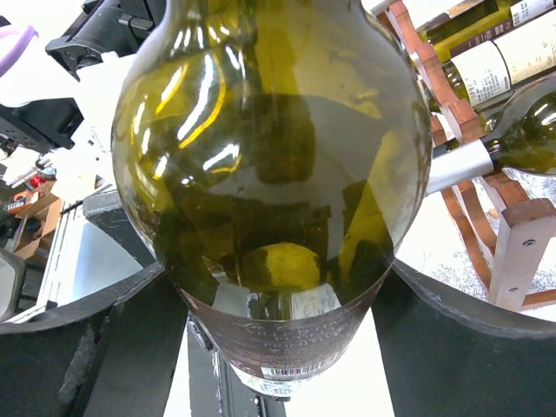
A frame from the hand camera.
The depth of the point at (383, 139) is 7.2 centimetres.
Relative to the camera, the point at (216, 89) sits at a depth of 6.5 centimetres.
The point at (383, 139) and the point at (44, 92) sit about 34.5 centimetres from each other.
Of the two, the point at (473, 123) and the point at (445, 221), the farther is the point at (445, 221).
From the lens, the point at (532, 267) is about 28.2 centimetres away.
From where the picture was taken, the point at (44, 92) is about 30.5 centimetres away.
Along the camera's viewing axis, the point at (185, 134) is 6.9 centimetres out.
